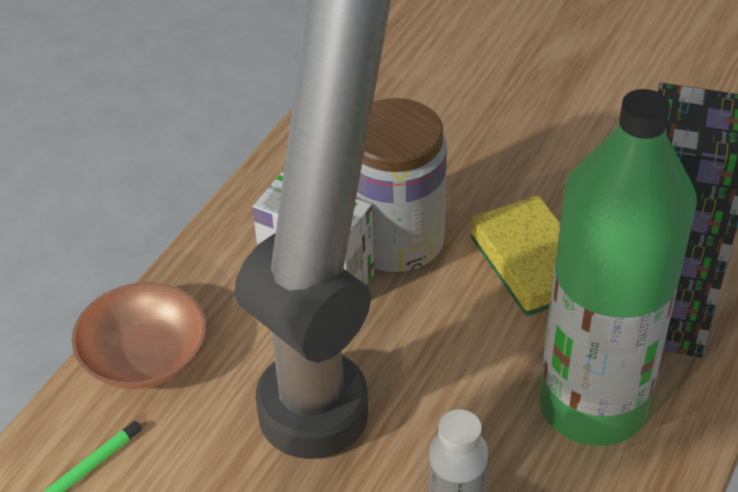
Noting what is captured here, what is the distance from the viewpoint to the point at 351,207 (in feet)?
2.802

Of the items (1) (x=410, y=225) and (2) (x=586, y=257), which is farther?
(1) (x=410, y=225)

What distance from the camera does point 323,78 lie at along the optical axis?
781mm

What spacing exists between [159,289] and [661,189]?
0.459 meters

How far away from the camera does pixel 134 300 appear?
3.559 feet

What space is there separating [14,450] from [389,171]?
0.372m

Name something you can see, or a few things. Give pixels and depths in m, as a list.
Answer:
- bowl (138, 334): 1.076 m

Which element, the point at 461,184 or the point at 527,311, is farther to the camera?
the point at 461,184

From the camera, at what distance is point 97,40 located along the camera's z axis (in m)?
2.805

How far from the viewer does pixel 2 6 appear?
9.516 feet

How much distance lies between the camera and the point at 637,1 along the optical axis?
4.577 ft

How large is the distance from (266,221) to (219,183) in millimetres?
1433

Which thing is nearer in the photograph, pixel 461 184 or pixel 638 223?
pixel 638 223

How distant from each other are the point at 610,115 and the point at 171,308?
485 mm

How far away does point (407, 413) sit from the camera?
1019 millimetres

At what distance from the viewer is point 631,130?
0.798 meters

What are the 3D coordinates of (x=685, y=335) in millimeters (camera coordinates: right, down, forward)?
(259, 73, 1036)

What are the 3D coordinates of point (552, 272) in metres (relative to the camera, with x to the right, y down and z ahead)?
(0.157, 0.023, 1.085)
